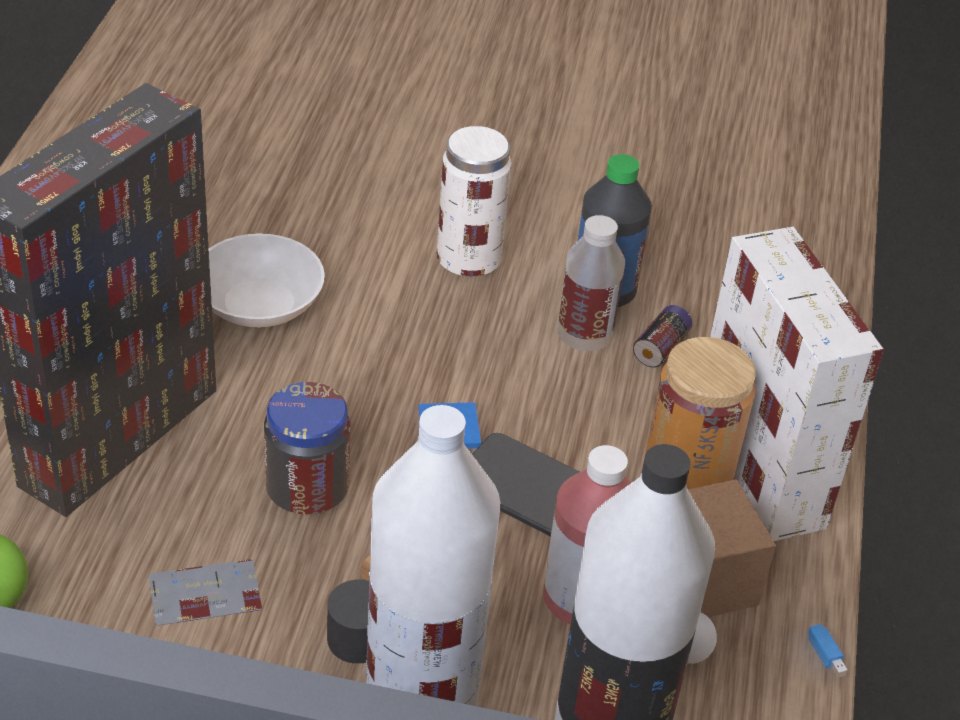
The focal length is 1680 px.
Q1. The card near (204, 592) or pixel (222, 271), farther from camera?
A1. I think pixel (222, 271).

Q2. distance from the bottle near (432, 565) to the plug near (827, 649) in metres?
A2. It comes to 0.40 metres.

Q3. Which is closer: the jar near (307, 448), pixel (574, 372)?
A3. Closer: the jar near (307, 448)

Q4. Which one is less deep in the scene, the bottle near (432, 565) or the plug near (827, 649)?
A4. The nearer one is the bottle.

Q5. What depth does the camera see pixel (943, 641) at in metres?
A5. About 2.29 metres from the camera.

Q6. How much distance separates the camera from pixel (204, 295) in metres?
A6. Close to 1.45 metres.

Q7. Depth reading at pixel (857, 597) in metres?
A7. 1.42 metres from the camera.

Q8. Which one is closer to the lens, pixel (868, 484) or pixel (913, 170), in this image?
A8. Pixel (868, 484) is the nearer one.

